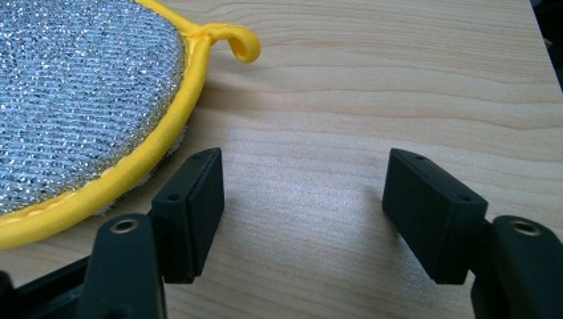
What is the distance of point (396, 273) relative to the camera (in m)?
0.10

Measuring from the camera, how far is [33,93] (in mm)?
94

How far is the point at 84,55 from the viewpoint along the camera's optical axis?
0.10m

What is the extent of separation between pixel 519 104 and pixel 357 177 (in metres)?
0.09

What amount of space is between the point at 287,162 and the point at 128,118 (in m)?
0.06

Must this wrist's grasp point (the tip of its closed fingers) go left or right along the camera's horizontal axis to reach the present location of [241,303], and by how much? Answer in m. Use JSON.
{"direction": "left", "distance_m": 0.022}

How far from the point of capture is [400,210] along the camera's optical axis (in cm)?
8.4

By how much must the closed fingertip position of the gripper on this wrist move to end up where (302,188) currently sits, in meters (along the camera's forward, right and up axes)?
(0.000, -0.001, -0.005)

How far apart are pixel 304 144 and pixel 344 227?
0.124 feet

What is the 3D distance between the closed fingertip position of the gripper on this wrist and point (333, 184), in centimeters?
1.2

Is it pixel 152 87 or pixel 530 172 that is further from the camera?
pixel 530 172

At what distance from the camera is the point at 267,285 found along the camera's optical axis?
9.7 cm

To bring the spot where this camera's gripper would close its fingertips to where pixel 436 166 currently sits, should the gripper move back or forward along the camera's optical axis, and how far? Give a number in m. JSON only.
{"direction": "back", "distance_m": 0.033}

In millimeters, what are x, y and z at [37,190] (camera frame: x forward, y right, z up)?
(81, -68, -9)

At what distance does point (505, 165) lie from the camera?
0.12 metres

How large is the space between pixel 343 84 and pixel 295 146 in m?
0.04

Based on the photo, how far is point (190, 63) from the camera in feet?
0.34

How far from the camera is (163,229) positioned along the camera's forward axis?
6.5 cm

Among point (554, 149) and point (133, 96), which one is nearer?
point (133, 96)

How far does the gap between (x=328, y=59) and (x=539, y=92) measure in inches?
3.95

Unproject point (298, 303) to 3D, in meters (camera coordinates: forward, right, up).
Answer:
(0.094, 0.006, -0.047)

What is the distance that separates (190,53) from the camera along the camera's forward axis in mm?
108

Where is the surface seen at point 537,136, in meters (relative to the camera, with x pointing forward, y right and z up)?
(0.124, 0.111, 0.010)

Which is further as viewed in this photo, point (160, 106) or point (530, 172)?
point (530, 172)
